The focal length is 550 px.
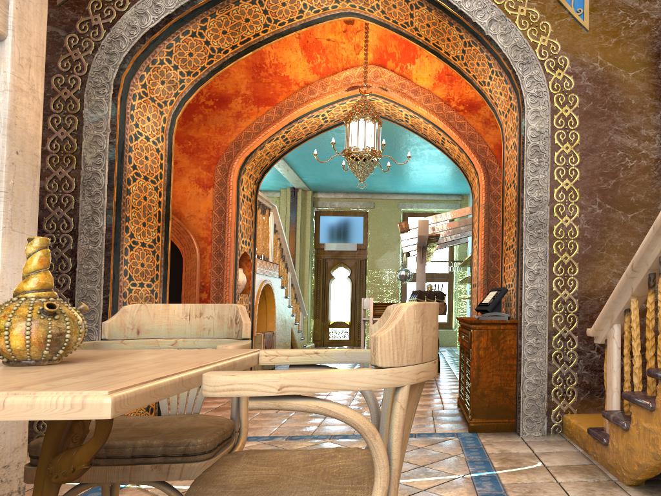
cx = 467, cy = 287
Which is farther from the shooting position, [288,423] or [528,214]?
[288,423]

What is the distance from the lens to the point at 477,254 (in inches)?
335

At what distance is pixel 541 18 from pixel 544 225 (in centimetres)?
197

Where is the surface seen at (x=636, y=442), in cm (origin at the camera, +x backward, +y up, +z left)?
(-340, -95, -109)

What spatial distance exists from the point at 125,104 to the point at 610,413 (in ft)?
16.2

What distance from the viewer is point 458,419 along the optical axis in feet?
18.6

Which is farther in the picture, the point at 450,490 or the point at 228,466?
the point at 450,490

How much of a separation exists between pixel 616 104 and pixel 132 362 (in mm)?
4775

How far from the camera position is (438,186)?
15040 mm

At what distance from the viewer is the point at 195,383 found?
4.47 ft

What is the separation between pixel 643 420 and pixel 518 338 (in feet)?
6.21

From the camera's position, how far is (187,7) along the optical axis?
16.0 ft

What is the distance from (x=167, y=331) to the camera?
261 centimetres

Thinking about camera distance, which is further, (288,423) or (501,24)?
(288,423)

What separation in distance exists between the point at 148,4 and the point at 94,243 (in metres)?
2.11

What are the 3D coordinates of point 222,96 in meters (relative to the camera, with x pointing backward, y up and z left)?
(-8.00, 2.78, 3.55)

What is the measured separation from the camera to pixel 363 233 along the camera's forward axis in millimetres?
16001

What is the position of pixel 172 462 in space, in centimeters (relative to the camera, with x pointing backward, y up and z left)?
(-201, -64, 105)

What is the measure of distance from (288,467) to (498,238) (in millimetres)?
6797

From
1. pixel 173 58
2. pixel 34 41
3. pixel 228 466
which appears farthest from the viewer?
pixel 173 58

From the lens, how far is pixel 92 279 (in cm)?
464

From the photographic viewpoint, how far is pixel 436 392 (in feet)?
24.3

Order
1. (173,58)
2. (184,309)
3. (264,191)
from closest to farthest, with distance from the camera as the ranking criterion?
(184,309) < (173,58) < (264,191)
